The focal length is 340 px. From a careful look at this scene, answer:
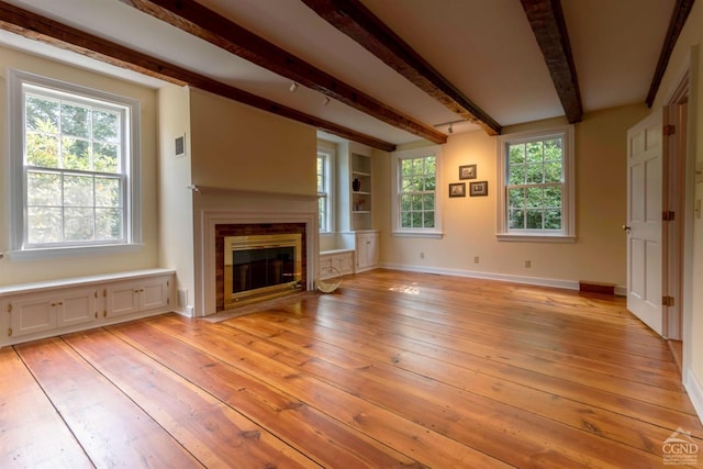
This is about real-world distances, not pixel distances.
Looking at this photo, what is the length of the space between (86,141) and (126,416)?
3019 mm

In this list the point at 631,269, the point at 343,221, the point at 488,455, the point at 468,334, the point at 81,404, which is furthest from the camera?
the point at 343,221

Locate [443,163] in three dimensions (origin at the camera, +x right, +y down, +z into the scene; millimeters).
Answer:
(1665, -1296, 6121)

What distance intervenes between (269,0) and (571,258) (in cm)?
501

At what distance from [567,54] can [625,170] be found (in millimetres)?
2542

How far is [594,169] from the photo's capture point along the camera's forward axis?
4719 millimetres

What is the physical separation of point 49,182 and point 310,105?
288 cm

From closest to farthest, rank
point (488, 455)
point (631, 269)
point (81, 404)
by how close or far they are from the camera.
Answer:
point (488, 455)
point (81, 404)
point (631, 269)

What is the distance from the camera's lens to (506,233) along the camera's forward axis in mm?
5500

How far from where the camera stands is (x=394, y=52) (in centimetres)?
276

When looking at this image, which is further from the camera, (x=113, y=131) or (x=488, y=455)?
(x=113, y=131)

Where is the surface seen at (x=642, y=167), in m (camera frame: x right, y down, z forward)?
(2.85, -0.66, 3.31)

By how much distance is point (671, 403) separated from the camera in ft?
6.19

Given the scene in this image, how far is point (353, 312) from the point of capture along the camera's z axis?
12.4ft

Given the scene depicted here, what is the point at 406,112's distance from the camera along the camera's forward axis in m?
4.74

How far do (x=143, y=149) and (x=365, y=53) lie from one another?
9.06ft

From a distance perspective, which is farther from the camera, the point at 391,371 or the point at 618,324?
the point at 618,324

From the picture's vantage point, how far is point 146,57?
3.07 meters

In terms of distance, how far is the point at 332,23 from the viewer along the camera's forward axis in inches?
91.2

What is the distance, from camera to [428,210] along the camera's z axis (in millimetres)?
6375

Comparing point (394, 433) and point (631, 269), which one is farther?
point (631, 269)

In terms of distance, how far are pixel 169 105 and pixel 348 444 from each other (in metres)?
3.85

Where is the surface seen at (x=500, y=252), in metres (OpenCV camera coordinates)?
(2.46, 0.29, 5.57)
